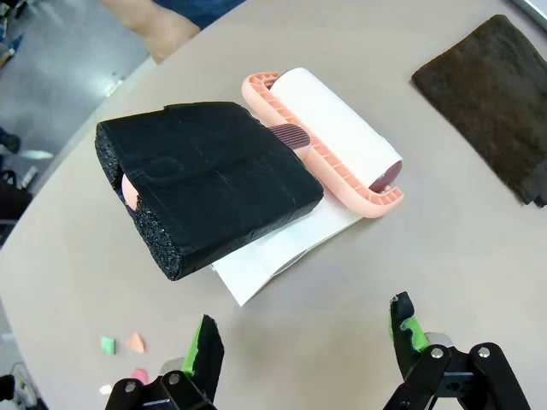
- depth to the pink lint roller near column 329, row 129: 7.7 in
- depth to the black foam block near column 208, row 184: 4.8 in
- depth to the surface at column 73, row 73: 42.1 in
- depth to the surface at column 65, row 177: 12.0 in
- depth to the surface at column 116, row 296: 10.5 in
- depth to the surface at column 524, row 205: 8.3 in
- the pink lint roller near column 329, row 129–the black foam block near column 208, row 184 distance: 4.1 in
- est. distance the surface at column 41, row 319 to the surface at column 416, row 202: 16.5 in
